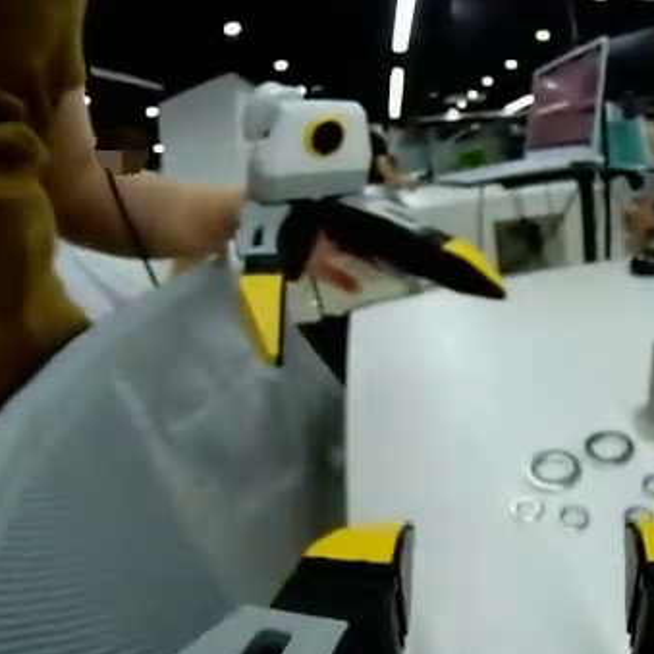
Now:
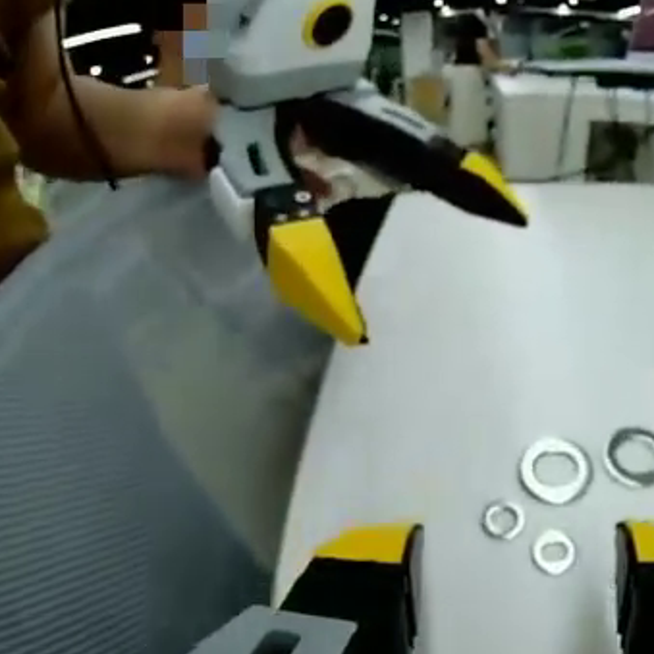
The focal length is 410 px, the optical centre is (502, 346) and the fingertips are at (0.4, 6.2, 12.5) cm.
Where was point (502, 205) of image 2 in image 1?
[482, 282]
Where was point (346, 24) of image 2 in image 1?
[339, 137]
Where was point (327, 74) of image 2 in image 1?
[331, 179]
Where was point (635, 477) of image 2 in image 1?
[611, 460]
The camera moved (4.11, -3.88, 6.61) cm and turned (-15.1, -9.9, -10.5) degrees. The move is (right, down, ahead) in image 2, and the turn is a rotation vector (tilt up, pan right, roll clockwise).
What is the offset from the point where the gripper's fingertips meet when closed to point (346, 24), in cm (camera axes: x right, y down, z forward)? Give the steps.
Same point in image 1: (339, 137)
Lens distortion: too large to triangulate
Depth ≈ 13.7 cm
Right of the camera ≈ -7.3 cm
Down from the camera ≈ -15.1 cm
Offset = (right, down, depth) - fingertips = (-7.3, -15.1, 13.7) - (0.4, 6.2, 12.5) = (-7.7, -21.3, 1.2) cm
Between the fingers? no
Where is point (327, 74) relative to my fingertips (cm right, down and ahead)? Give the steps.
Same point in image 1: (331, 179)
Lens distortion: too large to triangulate
Depth ≈ 15.7 cm
Right of the camera ≈ -8.7 cm
Down from the camera ≈ -13.5 cm
Offset = (right, down, depth) - fingertips = (-8.7, -13.5, 15.7) - (0.4, 6.2, 12.5) = (-9.1, -19.7, 3.2) cm
Between the fingers? no
